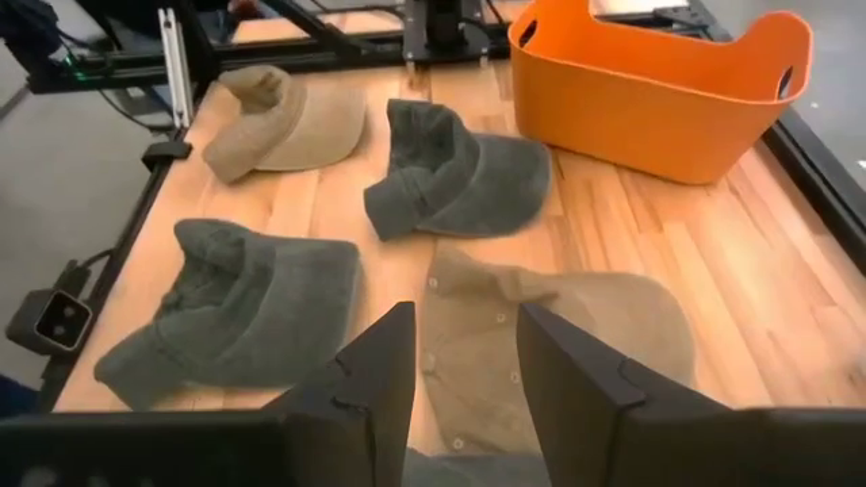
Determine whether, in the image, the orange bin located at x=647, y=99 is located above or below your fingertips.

Above.

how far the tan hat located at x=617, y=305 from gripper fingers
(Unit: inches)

10.9

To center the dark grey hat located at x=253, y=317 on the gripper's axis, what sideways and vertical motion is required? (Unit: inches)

left: 6.3, down: 5.2

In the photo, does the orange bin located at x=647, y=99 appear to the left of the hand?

No.

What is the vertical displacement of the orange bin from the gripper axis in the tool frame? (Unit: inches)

up: 1.6

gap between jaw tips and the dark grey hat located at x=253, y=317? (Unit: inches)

12.2

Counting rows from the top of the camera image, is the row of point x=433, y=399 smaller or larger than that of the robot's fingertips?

Larger.

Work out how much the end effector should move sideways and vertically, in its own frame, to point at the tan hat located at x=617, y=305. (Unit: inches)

right: 5.4, down: 4.3

